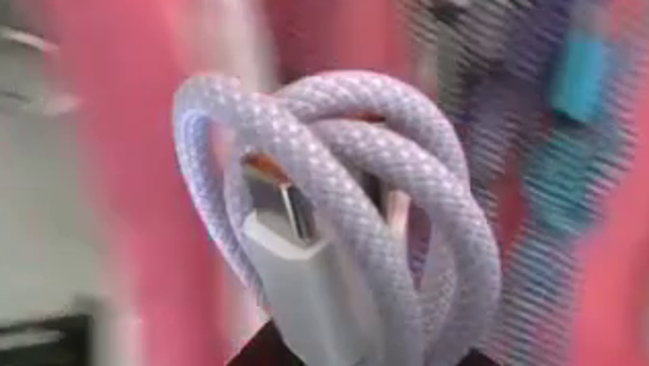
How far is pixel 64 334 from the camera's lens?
0.402 m

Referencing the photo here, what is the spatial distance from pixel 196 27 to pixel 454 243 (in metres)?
0.112

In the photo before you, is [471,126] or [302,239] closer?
[302,239]

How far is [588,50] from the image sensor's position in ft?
0.520

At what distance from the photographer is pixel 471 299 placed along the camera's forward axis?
0.075 m

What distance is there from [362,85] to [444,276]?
0.080ft

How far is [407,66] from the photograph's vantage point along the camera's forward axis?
0.168m

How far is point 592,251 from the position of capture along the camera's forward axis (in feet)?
0.617

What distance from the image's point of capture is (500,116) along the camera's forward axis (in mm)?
160

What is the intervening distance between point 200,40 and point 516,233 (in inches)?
3.68

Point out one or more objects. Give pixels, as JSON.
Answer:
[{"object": "coiled cable", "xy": [339, 227]}]

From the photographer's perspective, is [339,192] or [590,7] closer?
[339,192]

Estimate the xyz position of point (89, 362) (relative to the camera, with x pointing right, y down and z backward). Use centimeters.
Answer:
(-13.4, 10.2, -36.4)

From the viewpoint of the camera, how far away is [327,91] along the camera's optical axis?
0.258ft

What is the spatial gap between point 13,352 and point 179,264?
28.1 centimetres

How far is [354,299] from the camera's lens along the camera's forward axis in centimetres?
7.4

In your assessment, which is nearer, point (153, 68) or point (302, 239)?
point (302, 239)

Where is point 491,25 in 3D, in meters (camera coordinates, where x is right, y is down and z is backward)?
(0.038, -0.036, -0.159)
